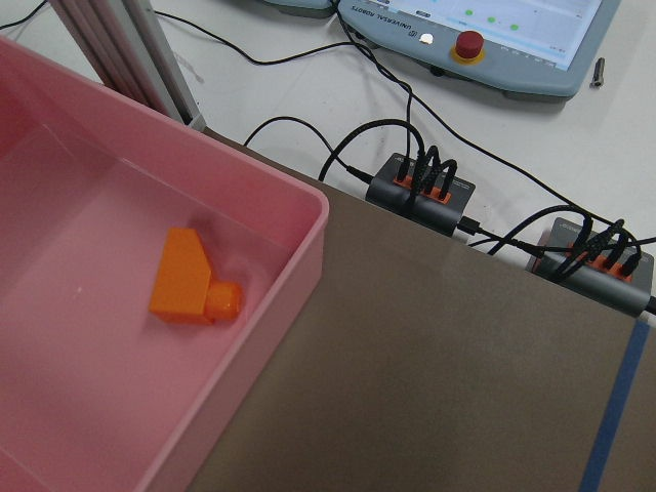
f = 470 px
1. Estimate how far from the lens the surface at (537, 33) is. Round it.
It's 54 cm away.
2. Which sits closer to the camera, the surface at (529, 80) or the surface at (141, 390), in this frame?
Closer: the surface at (141, 390)
3. For this image, is the surface at (610, 442) less than 20 cm away from the camera? (Y/N)
N
